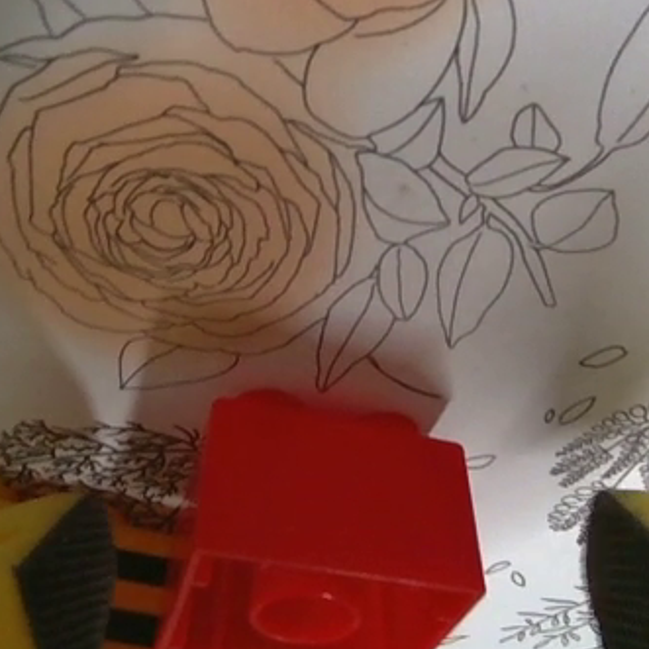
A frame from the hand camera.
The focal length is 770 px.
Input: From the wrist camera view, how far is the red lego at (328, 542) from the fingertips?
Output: Around 1.5 cm.
